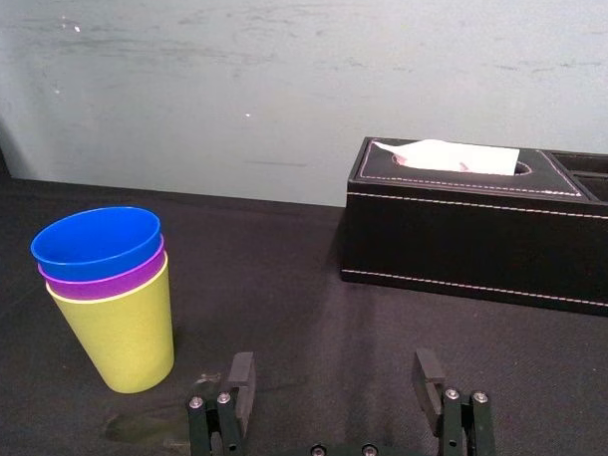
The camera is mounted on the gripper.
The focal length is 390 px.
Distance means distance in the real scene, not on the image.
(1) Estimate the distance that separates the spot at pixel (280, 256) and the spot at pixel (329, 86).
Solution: 39.3 centimetres.
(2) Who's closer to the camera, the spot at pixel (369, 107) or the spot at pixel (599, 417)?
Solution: The spot at pixel (599, 417).
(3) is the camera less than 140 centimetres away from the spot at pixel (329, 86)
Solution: Yes.
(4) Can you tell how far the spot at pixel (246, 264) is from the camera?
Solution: 37.0 centimetres.
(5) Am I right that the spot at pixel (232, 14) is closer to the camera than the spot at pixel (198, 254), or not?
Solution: No.
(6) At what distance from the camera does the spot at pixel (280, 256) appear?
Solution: 38.3 centimetres.
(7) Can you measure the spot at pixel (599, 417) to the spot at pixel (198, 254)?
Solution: 33.3 centimetres.
